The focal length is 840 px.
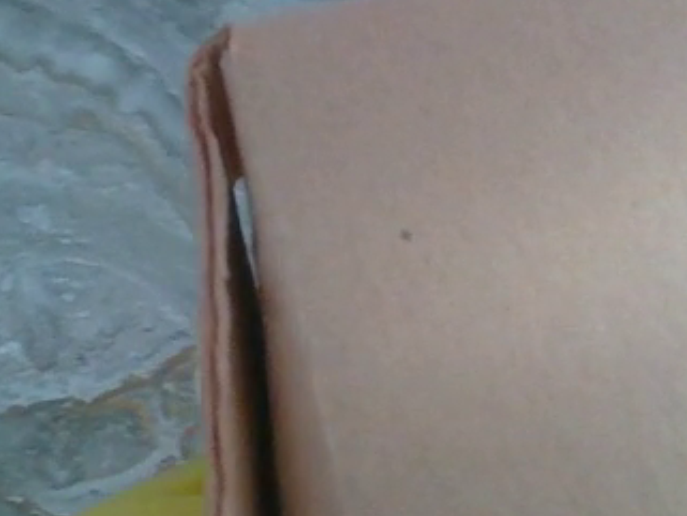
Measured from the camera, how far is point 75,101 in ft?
0.839

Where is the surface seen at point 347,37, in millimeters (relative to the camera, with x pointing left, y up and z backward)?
(0, 17, -65)

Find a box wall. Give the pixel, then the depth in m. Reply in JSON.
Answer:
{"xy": [591, 311], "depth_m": 0.058}

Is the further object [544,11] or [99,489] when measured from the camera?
[99,489]

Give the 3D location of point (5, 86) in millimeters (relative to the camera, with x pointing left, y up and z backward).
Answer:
(104, 52, -247)

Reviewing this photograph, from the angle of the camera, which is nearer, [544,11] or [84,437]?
[544,11]

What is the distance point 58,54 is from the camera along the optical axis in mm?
255

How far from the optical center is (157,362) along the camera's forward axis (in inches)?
10.20

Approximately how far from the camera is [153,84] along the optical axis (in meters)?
0.267

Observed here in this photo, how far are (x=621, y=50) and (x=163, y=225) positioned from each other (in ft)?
0.702

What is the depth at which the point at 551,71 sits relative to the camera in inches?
2.53

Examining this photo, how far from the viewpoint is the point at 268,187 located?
60mm

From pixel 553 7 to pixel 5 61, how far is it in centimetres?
22.2

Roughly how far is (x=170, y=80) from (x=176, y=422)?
4.30 inches

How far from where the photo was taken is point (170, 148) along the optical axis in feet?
0.878

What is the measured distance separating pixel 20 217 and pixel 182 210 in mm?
50

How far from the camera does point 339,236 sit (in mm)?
59

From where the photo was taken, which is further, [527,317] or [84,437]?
[84,437]
